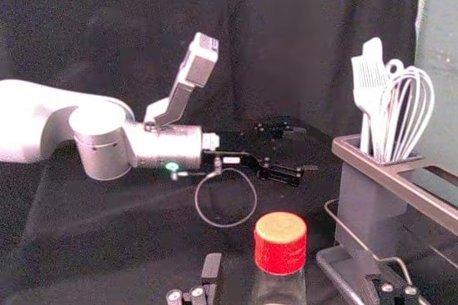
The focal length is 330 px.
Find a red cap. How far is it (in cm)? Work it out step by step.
Location: (280, 230)
Edge pixels: (280, 212), (280, 274)
Span in the image = 274 - 212 = 62 px
Physical span: about 3.5 cm
Depth = focal length * physical span / span in the image = 330 * 3.5 / 62 = 18.6 cm
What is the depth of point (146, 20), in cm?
73.5
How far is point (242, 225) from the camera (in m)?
0.458
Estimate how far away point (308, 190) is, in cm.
56.0
